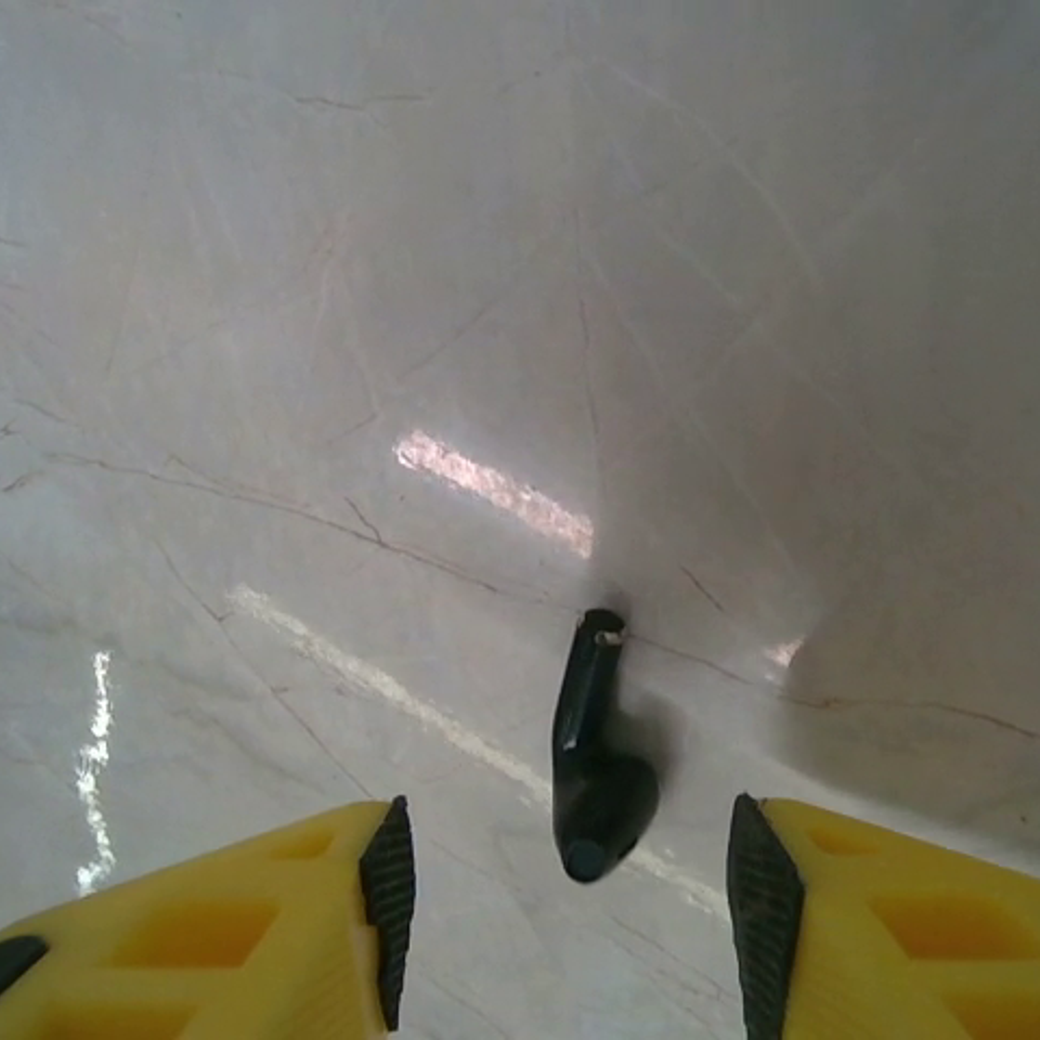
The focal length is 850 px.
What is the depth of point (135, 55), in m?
0.103
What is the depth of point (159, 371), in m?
0.121
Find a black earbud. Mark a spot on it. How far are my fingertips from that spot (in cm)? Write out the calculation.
Where the fingertips would meet: pixel (568, 844), depth: about 9.3 cm
Black earbud: pixel (605, 791), depth: about 10.4 cm
Forward = object depth - fingertip depth = 10.4 - 9.3 = 1.1 cm
Right of the fingertips: about 0.5 cm
Down from the fingertips: about -0.2 cm
Distance = sqrt(forward^2 + right^2 + down^2) = sqrt(1.1^2 + 0.5^2 + (-0.2)^2) = 1.2 cm
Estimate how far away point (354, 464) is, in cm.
11.2
